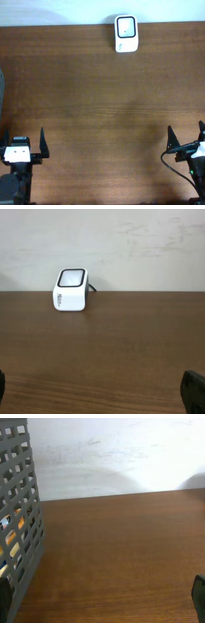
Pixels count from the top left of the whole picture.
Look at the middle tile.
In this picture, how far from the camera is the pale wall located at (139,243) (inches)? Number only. 21.9
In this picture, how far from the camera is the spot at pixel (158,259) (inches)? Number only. 22.5
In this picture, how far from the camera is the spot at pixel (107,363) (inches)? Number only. 13.5
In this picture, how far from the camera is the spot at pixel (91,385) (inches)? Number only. 11.8
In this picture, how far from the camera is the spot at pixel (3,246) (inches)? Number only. 23.8
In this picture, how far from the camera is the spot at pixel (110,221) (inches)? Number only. 21.1
